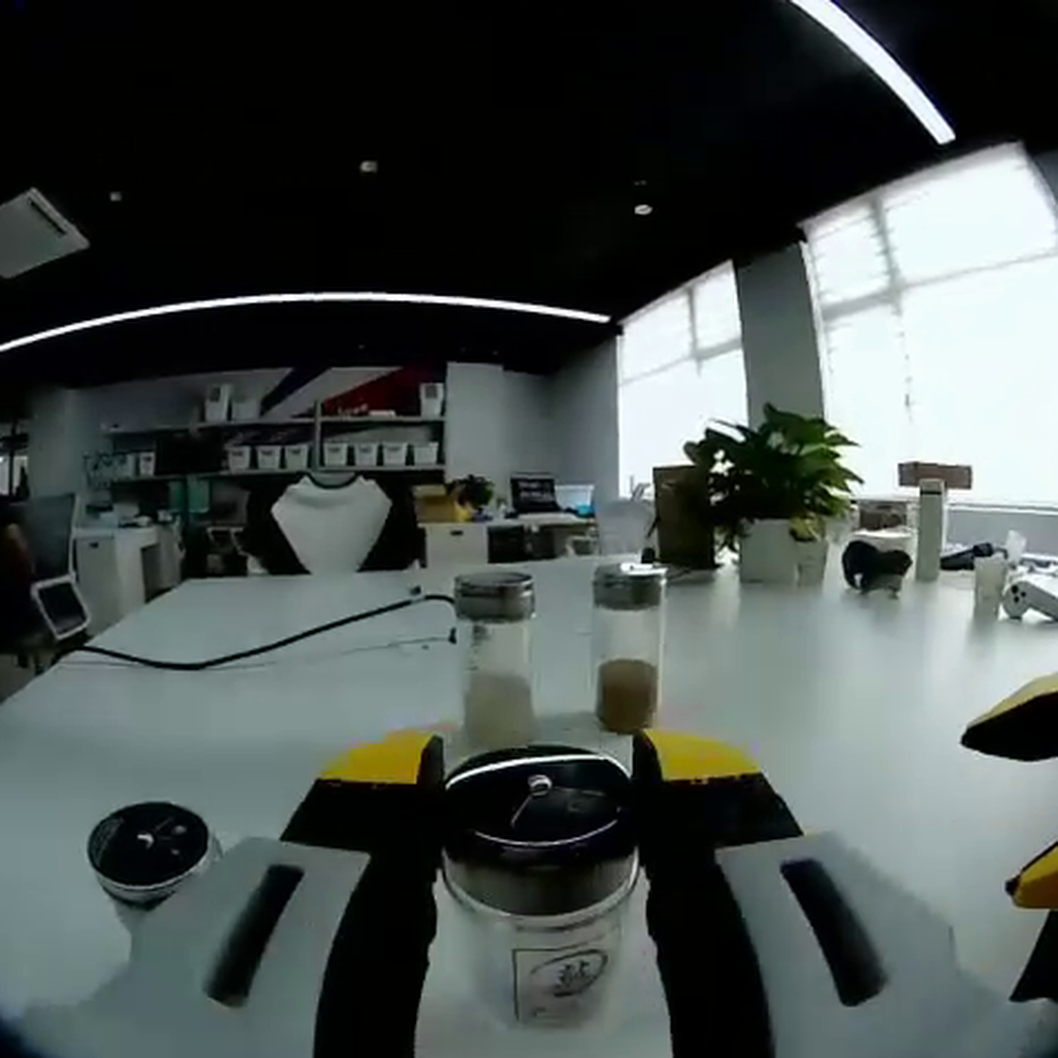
Q: The round cap at pixel 491,595 is where the potted plant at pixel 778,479 has to end up. Which way does it move, left or right?
A: left
Q: Is the 80 millimeters finger gap wide enough to fit the seasoning bottle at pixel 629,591? (Y/N)
A: Y
Q: If the robot picked up the round cap at pixel 491,595 and set it down at the potted plant, would the object move farther from the camera or closer to the camera?
A: farther
Q: To get to the seasoning bottle, which way along the depth axis does the potted plant move, closer to the camera or farther from it?
A: closer
